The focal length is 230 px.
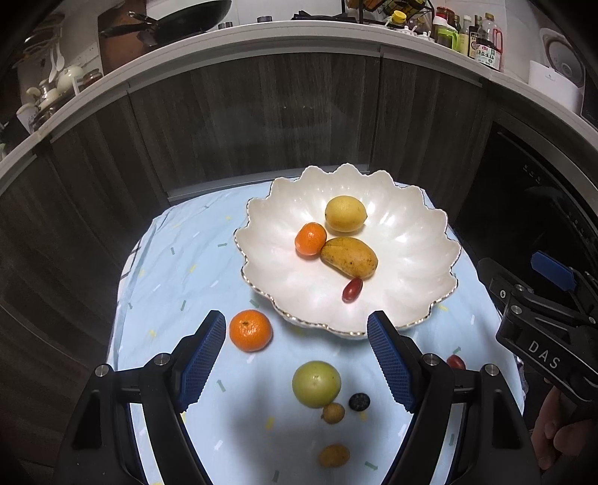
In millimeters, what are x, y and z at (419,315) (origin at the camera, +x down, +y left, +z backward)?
(61, -122, -197)

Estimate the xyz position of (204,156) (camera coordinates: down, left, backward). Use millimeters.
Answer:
(-248, 232, -516)

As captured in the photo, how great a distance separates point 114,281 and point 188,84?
795mm

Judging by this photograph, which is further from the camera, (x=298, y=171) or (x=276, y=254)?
(x=298, y=171)

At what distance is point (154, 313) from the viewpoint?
27.0cm

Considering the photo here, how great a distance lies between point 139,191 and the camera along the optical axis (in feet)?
1.78

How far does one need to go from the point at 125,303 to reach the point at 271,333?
0.24 metres

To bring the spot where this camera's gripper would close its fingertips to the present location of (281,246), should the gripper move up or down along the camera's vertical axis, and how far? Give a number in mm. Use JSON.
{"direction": "up", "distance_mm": 45}

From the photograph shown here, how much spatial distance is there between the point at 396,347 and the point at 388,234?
0.29 m

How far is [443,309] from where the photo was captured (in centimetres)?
25.4

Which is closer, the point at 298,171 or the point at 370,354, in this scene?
the point at 370,354

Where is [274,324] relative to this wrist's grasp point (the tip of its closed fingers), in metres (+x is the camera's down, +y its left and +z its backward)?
(0.050, 0.026, -0.136)

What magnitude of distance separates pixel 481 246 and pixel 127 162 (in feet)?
3.77

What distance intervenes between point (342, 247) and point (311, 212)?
0.10 metres

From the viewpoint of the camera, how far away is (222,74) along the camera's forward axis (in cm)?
36.3

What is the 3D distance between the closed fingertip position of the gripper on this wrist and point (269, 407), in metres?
0.15

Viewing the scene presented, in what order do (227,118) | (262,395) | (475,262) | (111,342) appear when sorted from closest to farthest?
(262,395)
(111,342)
(227,118)
(475,262)

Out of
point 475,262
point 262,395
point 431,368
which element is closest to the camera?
point 431,368

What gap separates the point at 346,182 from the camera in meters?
0.37

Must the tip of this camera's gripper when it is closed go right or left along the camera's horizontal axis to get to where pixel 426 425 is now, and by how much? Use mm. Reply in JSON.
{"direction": "right", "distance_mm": 37}

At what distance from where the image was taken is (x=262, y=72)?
1.238 ft

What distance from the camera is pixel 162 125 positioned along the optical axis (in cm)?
42.3

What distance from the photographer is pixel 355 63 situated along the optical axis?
1.213ft

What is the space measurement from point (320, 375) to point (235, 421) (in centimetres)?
10.8

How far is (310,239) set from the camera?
296mm

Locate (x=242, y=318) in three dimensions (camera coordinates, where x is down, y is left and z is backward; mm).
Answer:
(69, 57, -236)

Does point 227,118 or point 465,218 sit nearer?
point 227,118
